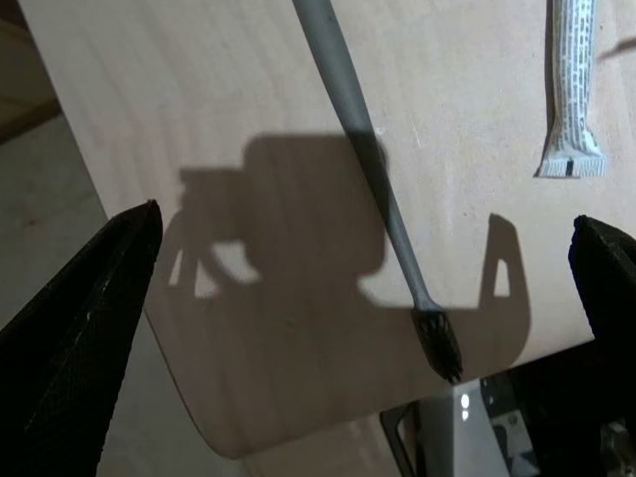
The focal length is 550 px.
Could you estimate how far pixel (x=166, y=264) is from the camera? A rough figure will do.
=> 19 cm from the camera.
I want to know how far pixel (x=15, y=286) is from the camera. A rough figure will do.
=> Close to 109 cm.
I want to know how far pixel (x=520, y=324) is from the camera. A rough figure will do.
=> The camera is 19 cm from pixel (x=520, y=324).
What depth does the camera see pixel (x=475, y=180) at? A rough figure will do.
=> I'd estimate 18 cm.
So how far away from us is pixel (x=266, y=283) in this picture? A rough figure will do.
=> Roughly 19 cm.
